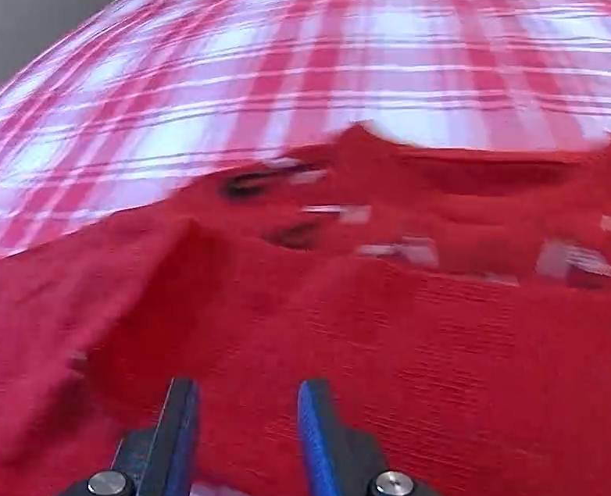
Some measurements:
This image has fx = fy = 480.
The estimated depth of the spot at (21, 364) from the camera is 0.201 m.
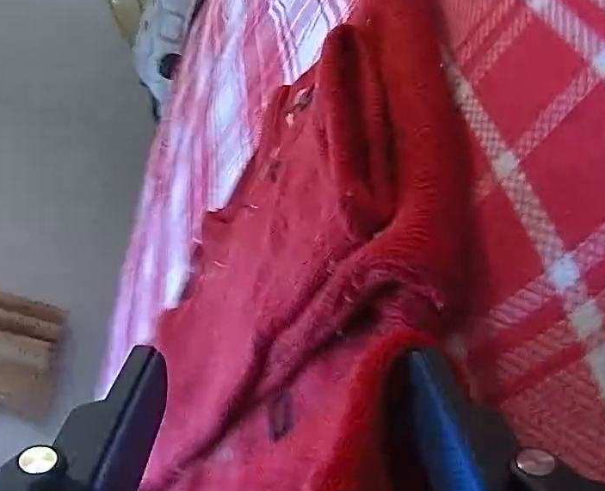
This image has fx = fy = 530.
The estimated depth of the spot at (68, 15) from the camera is 1.848 m.
